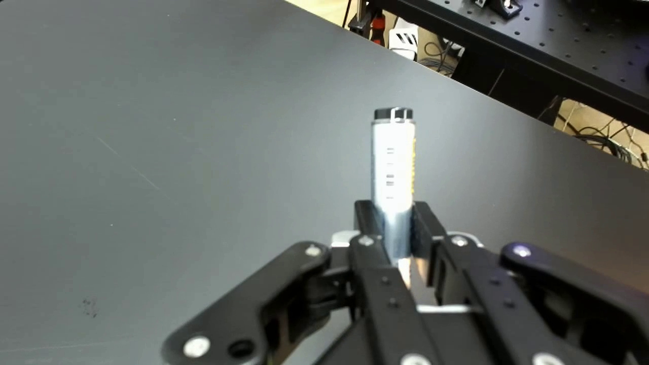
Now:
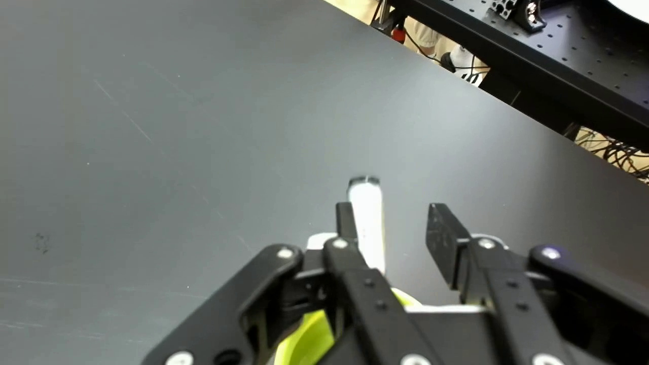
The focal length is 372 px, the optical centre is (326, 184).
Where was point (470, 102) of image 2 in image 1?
[452, 99]
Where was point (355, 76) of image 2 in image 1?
[341, 91]
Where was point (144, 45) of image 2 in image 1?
[134, 91]
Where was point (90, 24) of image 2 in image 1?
[78, 76]
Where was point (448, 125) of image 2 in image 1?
[435, 130]
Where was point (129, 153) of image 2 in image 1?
[145, 208]
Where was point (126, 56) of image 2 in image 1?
[120, 106]
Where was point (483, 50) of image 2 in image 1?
[463, 41]
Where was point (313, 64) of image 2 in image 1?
[298, 84]
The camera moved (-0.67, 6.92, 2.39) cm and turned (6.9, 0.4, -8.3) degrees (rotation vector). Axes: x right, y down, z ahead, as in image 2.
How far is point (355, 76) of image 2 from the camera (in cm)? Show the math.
In image 1: (341, 91)
Lens distortion: small
Without the rotation = (341, 91) rotated by (-6.9, -0.4, 8.3) degrees = (348, 140)
Parallax in y = 140 - 76 = 64 px
Pixels from centre = 140 - 184 = -44 px
Depth = (focal length * move down - pixels from centre * move ahead) / parallax = (372 * 6.92 - (-44) * 2.39) / 64 = (2574.24 - (-105.16)) / 64 = 2679.4 / 64 = 41.9 cm
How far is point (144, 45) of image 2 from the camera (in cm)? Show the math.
In image 1: (134, 91)
Lens distortion: small
Without the rotation = (134, 91) rotated by (-6.9, -0.4, 8.3) degrees = (148, 111)
Parallax in y = 111 - 45 = 66 px
Pixels from centre = 111 - 184 = -73 px
Depth = (focal length * move down - pixels from centre * move ahead) / parallax = (372 * 6.92 - (-73) * 2.39) / 66 = (2574.24 - (-174.47)) / 66 = 2748.71 / 66 = 41.6 cm
